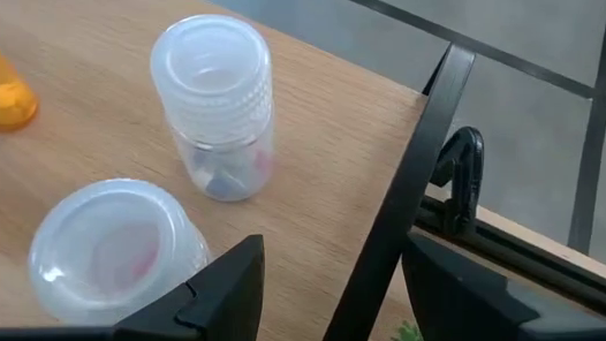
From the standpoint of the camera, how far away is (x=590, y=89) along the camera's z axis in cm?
146.2

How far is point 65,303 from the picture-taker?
0.280ft

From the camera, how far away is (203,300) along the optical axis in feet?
0.217

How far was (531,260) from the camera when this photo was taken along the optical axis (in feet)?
0.903

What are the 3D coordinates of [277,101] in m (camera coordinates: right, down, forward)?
(-0.012, -0.031, 0.170)

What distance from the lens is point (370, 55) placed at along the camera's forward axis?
150.2cm

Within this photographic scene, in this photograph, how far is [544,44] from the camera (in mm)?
1576

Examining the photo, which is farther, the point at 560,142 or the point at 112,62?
the point at 560,142

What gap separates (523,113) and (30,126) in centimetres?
152.6

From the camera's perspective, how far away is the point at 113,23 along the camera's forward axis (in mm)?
181

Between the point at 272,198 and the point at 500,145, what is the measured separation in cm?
133.0

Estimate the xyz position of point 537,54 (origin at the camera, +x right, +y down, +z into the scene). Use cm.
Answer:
(96.4, -47.6, 154.1)

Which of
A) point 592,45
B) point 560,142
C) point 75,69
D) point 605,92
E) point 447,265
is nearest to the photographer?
point 447,265

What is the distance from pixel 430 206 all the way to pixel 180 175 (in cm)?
20.4

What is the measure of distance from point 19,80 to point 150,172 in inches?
2.25

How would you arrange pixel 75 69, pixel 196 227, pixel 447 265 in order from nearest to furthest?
pixel 447 265, pixel 196 227, pixel 75 69

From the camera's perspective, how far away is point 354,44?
5.000 ft

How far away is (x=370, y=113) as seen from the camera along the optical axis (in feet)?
0.566

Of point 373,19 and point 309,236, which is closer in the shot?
point 309,236

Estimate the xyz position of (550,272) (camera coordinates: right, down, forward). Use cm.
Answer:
(18.4, 7.6, 27.3)

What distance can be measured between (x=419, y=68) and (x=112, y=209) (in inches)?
60.95

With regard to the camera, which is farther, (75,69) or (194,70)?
(75,69)

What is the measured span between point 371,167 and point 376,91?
41mm
